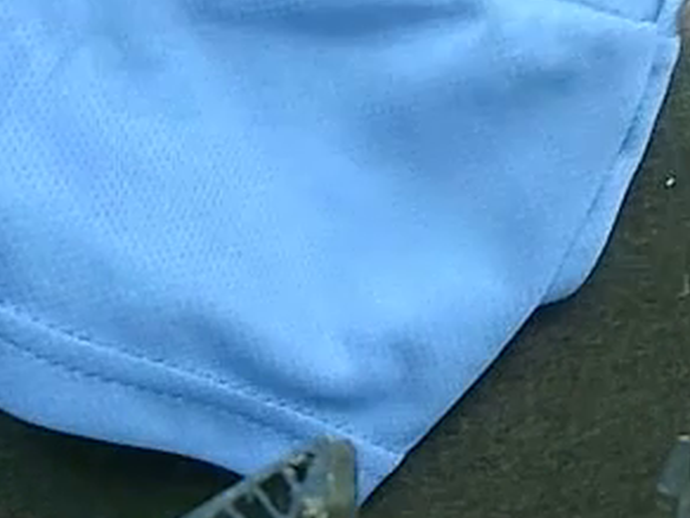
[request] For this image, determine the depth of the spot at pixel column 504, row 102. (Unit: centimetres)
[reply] 19.6 cm
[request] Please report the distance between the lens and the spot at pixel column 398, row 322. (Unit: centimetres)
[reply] 20.0 cm
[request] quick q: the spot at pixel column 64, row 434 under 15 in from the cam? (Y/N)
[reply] Y
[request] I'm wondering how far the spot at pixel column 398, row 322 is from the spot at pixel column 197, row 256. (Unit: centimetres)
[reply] 3.9 cm
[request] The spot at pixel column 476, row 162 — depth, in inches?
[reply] 7.9 in
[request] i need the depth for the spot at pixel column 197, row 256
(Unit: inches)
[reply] 7.6 in
